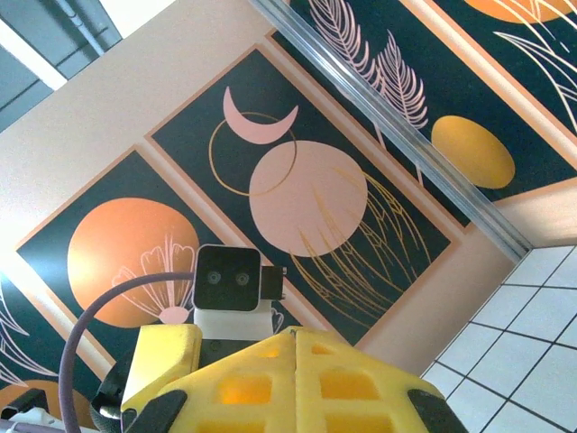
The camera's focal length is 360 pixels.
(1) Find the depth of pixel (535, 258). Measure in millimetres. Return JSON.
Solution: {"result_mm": 669}
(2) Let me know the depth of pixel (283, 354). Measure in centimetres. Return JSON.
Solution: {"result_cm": 7.7}
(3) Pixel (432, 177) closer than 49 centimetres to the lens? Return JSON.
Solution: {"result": false}
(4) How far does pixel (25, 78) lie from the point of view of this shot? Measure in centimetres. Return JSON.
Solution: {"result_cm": 286.9}
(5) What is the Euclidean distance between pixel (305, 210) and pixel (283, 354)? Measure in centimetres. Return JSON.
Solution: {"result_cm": 68.2}
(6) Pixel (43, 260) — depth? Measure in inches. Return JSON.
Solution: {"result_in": 27.6}
